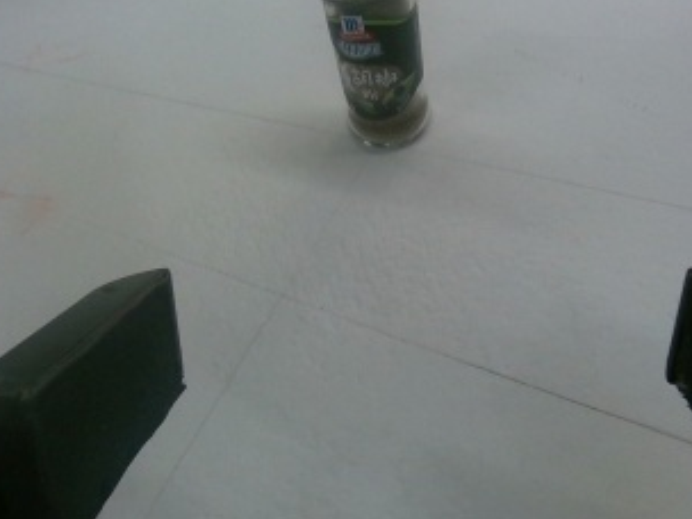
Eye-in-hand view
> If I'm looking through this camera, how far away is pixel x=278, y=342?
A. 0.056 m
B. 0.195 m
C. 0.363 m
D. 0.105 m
B
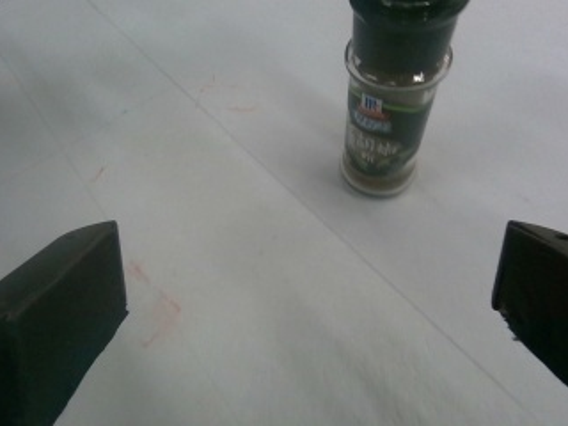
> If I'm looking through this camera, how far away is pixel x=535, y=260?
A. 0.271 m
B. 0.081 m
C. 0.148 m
B
